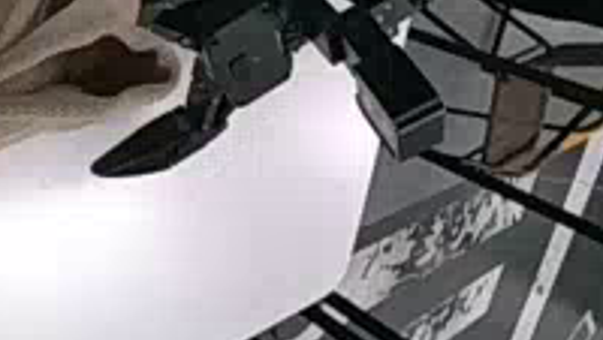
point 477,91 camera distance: 10 feet
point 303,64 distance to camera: 2 feet
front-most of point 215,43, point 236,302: Point 215,43
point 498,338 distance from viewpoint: 17 feet
